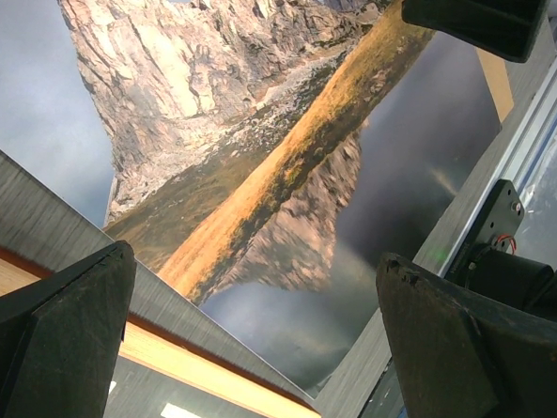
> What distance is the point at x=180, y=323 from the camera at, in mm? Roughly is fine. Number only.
227
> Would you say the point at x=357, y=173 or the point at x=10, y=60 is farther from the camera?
point at x=357, y=173
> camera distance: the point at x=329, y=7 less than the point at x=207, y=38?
no
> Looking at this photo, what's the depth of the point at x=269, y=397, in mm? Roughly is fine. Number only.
263
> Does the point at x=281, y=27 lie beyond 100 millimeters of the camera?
yes
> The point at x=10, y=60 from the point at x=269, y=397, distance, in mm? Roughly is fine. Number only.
233
